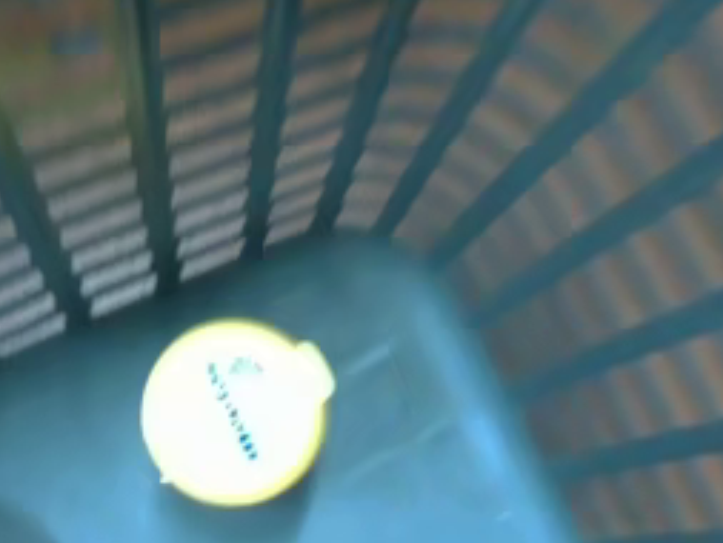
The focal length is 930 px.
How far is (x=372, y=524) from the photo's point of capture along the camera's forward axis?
0.380m

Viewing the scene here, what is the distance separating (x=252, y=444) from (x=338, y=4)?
0.132 meters

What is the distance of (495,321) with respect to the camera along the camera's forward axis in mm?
375

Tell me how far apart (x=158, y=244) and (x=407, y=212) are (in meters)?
0.104

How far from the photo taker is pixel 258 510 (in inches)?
14.69

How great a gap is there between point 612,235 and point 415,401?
141mm

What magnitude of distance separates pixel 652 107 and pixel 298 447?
0.470ft

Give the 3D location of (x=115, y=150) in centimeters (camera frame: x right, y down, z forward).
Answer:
(-6.7, -3.3, 25.8)

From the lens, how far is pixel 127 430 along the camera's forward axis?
1.220 feet

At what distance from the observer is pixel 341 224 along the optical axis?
40.2 centimetres

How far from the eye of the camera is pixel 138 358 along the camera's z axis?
38.0cm

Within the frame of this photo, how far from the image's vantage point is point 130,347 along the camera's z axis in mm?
380

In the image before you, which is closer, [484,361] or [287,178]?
[287,178]

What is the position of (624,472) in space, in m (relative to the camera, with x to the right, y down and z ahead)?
(0.096, 0.074, 0.334)

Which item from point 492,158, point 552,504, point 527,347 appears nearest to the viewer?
point 492,158

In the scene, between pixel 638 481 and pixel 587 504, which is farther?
pixel 587 504

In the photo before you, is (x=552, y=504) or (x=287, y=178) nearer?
(x=287, y=178)

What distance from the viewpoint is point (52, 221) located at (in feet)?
0.915

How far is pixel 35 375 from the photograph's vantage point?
1.214 feet

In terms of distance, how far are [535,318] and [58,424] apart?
0.626 ft

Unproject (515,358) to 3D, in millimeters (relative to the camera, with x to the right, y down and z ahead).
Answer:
(62, 35, 372)

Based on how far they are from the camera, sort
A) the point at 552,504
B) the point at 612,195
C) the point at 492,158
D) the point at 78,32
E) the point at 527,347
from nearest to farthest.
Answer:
1. the point at 78,32
2. the point at 612,195
3. the point at 492,158
4. the point at 527,347
5. the point at 552,504

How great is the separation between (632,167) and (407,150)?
0.310 feet
